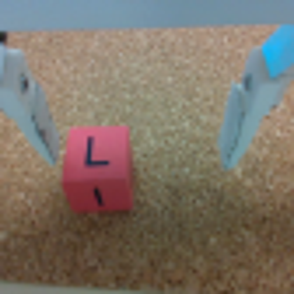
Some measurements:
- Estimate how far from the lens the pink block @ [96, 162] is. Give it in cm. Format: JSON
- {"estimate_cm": 18.6}
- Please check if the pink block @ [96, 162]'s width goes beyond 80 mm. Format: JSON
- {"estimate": false}
